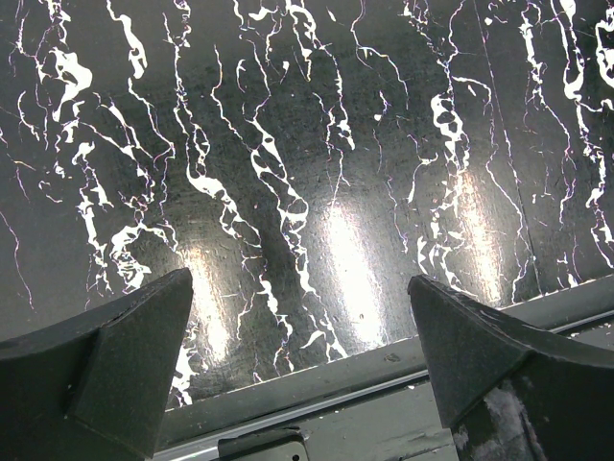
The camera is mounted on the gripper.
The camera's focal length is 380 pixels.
(1) Looking at this photo, what's the depth of pixel (x=340, y=403)? [inches] Use a full sentence.
Solution: The range from the camera to pixel (x=340, y=403) is 13.0 inches.
(2) Looking at this photo, what's the depth of pixel (x=401, y=194)? [inches] Use a full sentence.
Solution: The range from the camera to pixel (x=401, y=194) is 13.0 inches.
(3) Looking at this photo, what's the depth of pixel (x=149, y=273)? [inches] Use a full sentence.
Solution: The range from the camera to pixel (x=149, y=273) is 12.2 inches.
(4) Looking at this photo, what's the depth of pixel (x=503, y=396)? [inches] Use a full sentence.
Solution: The range from the camera to pixel (x=503, y=396) is 3.3 inches.
(5) Looking at this photo, what's the depth of pixel (x=392, y=373)? [inches] Use a full sentence.
Solution: The range from the camera to pixel (x=392, y=373) is 13.3 inches.
(6) Looking at this photo, what's the depth of pixel (x=332, y=323)? [inches] Use a full sentence.
Solution: The range from the camera to pixel (x=332, y=323) is 12.8 inches.
(7) Pixel (x=401, y=194) is how far from pixel (x=149, y=273)? [inches] Use a full sentence.
Solution: The straight-line distance between pixel (x=149, y=273) and pixel (x=401, y=194) is 8.9 inches.
(8) How far from the camera would you say pixel (x=587, y=145) is? [inches] Use a full sentence.
Solution: The camera is separated from pixel (x=587, y=145) by 13.6 inches.
